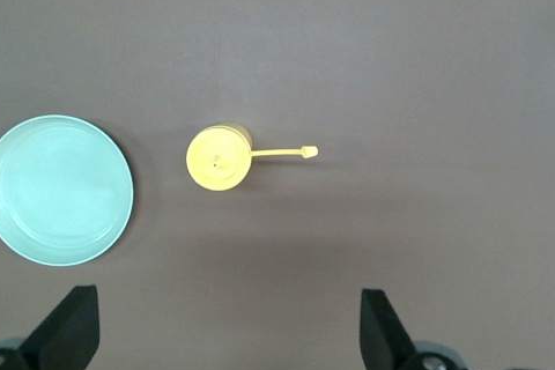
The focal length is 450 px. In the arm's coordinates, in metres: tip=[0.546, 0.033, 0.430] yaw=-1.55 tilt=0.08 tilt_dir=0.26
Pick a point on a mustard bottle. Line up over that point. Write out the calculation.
Mustard bottle: at (219, 157)
Spot straight below the gripper: (258, 169)
Error right in the picture ~ -0.033 m
Error up in the picture ~ 0.031 m
Picture right, in the arm's axes = (cos(yaw), sin(yaw)) = (cos(-1.55), sin(-1.55)) = (0.021, -1.000)
Picture up, in the arm's axes = (-sin(yaw), cos(yaw)) = (1.000, 0.021)
Move = error right * picture right + error up * picture up = -0.033 * (0.021, -1.000) + 0.031 * (1.000, 0.021) = (0.030, 0.034) m
Goal = tip + move = (0.546, 0.033) + (0.030, 0.034) = (0.576, 0.067) m
Distance to move = sqrt(0.030**2 + 0.034**2) = 0.045 m
Lined up to begin with (within 0.02 m)? 0.045 >= 0.02, so no
